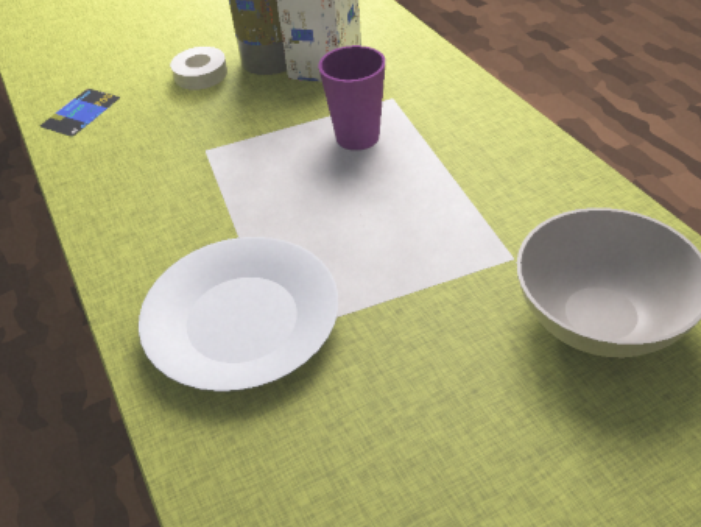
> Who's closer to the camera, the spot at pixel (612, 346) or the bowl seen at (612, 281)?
The spot at pixel (612, 346)
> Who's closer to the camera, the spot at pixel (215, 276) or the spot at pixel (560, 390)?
The spot at pixel (560, 390)
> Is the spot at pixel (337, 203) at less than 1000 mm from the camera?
Yes
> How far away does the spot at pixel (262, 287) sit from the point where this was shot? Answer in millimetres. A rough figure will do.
662 mm
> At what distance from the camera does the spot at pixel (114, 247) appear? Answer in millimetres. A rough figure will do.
718 mm
